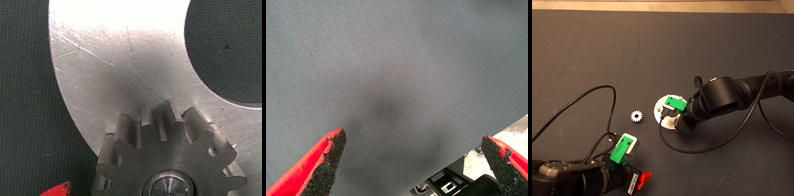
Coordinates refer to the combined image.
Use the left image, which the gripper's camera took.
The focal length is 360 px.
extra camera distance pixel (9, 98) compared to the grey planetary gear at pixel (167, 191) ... 0.031 m
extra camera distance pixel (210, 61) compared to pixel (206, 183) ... 0.028 m
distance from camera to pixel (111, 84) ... 0.115 m
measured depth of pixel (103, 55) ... 0.113 m
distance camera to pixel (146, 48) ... 0.113 m
